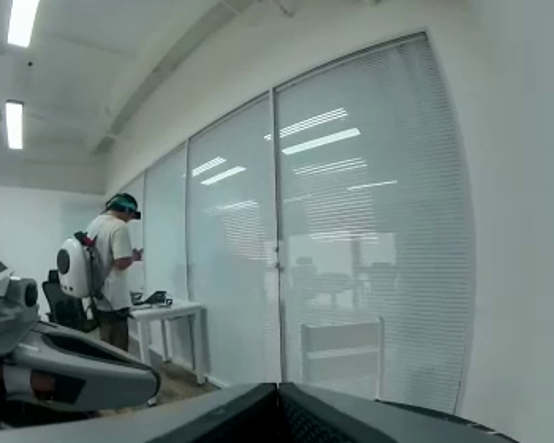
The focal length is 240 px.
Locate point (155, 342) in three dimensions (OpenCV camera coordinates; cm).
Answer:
(-148.0, 140.6, 244.4)

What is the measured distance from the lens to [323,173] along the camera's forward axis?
4.647 ft

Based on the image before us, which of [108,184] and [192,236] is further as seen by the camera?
[108,184]

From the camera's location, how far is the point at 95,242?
1.473 m

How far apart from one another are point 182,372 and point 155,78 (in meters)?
3.557

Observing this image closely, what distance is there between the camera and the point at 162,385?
5.678 ft

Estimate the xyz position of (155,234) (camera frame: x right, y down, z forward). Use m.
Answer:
(-1.413, 0.124, 2.628)

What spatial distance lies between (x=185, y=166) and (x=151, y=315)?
1459 mm

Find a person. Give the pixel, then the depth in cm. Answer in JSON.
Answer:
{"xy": [113, 279], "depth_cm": 149.5}

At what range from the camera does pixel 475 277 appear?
0.859 m

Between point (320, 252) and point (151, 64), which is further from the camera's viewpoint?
point (151, 64)

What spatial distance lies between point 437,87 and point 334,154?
2.203 feet

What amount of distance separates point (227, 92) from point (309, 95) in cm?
88.1

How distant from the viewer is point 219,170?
6.626ft

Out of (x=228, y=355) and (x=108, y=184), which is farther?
(x=108, y=184)

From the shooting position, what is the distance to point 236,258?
5.860 ft

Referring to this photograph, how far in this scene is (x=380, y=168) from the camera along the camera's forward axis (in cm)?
121.1

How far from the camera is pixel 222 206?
1.944 meters
